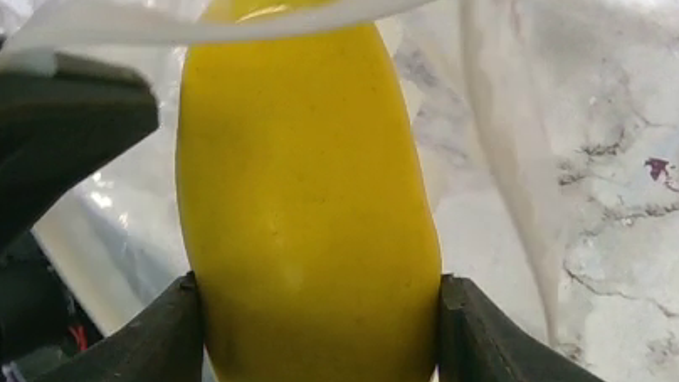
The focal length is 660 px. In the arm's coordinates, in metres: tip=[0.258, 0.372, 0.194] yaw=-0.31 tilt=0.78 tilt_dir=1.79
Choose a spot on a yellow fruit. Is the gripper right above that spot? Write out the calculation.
Yellow fruit: at (301, 201)
Spot straight below the gripper: (335, 293)
Gap right in the picture ~ 0.003 m
Gap up in the picture ~ 0.025 m
Picture right, in the arm's axes = (cos(yaw), sin(yaw)) = (cos(-0.31), sin(-0.31)) = (0.952, -0.305)
Picture up, in the arm's axes = (-sin(yaw), cos(yaw)) = (0.305, 0.952)
Move = gap right * picture right + gap up * picture up = 0.003 * (0.952, -0.305) + 0.025 * (0.305, 0.952) = (0.010, 0.023) m
Target = tip + move = (0.258, 0.372) + (0.010, 0.023) = (0.268, 0.395) m
Distance to move = sqrt(0.010**2 + 0.023**2) = 0.025 m
Lined up (within 0.02 m)? 0.025 >= 0.02, so no
